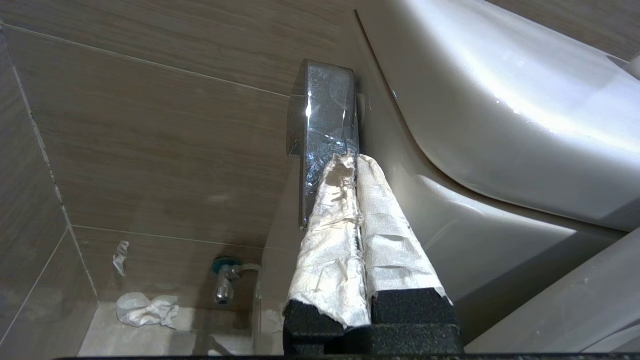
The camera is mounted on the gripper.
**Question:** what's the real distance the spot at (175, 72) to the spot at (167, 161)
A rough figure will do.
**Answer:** 5 inches

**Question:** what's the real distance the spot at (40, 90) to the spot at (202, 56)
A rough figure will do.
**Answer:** 7 inches

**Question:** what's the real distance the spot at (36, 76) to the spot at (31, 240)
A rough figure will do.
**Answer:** 9 inches

